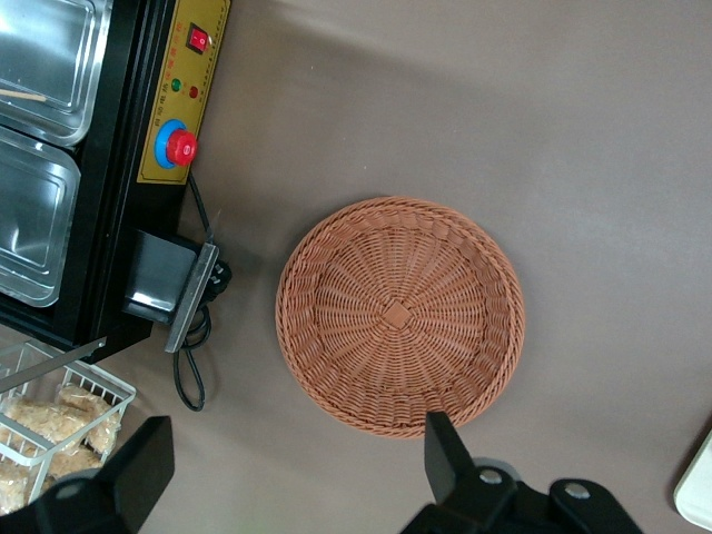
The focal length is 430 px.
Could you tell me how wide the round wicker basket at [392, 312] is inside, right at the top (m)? 0.272 meters.
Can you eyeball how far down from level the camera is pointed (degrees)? 76°.
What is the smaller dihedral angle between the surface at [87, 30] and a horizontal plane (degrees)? 6°.
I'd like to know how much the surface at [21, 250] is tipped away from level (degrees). 3°.
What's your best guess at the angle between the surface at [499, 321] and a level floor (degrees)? 60°.
